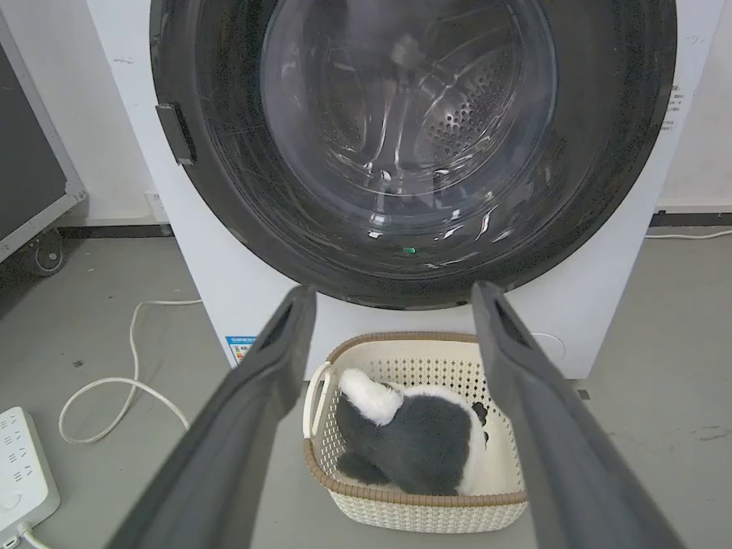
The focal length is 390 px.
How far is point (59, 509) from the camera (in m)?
0.545
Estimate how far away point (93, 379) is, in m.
0.740
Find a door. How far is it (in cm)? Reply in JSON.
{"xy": [407, 113], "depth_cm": 44.3}
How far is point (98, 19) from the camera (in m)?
0.357
